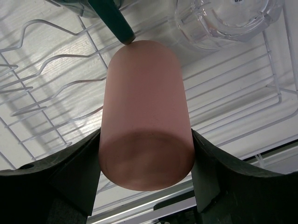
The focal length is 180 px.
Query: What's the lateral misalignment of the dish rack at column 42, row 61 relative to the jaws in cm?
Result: 14.5 cm to the left.
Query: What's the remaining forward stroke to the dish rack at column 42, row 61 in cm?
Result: Around 12.6 cm.
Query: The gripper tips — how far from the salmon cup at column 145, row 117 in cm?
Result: Around 4.6 cm.
